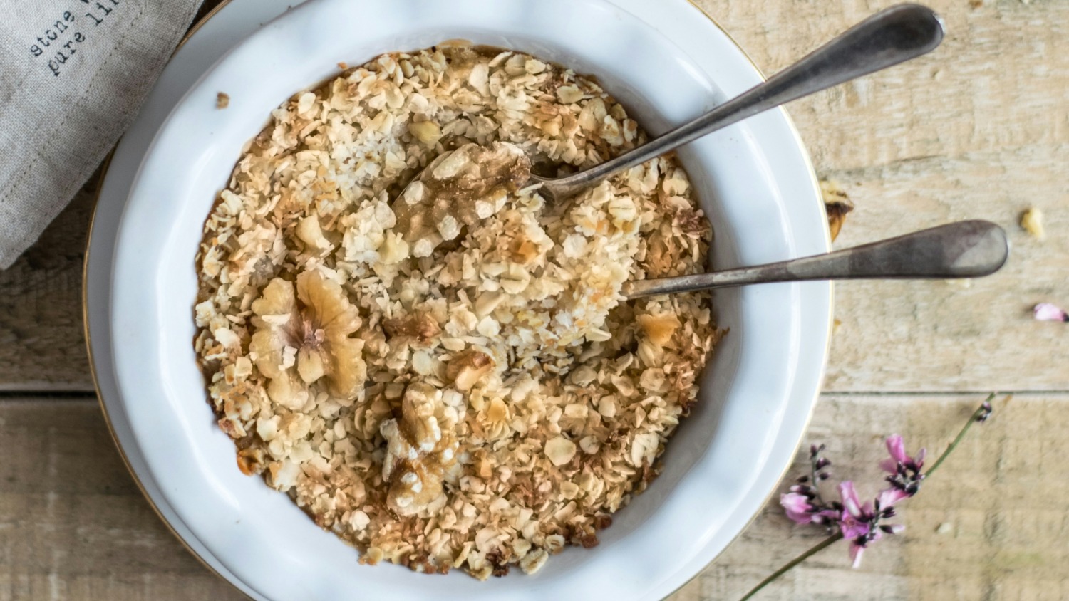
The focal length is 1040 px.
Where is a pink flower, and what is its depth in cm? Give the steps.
Location: (864, 520)
Endpoints: (853, 483), (859, 565)
Span in the image = sqrt((859 - 853)**2 + (565 - 483)**2) = 82 px
Actual span ~ 2.6 cm
Depth = focal length * actual span / span in the image = 1040 * 2.6 / 82 = 33.0 cm
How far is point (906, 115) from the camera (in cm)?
32.3
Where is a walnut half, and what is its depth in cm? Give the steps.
Location: (307, 340)
Endpoints: (290, 282), (331, 393)
Span in the image = sqrt((331 - 290)**2 + (393 - 282)**2) = 118 px
Actual span ~ 3.1 cm
Depth = focal length * actual span / span in the image = 1040 * 3.1 / 118 = 27.3 cm
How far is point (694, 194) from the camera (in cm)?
27.6
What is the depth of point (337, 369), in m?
0.28
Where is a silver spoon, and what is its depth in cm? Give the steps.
Location: (863, 262)
Endpoints: (622, 290), (1007, 246)
Span in the image = sqrt((1007 - 622)**2 + (290 - 246)**2) = 388 px
Actual span ~ 8.9 cm
Depth = focal length * actual span / span in the image = 1040 * 8.9 / 388 = 23.9 cm
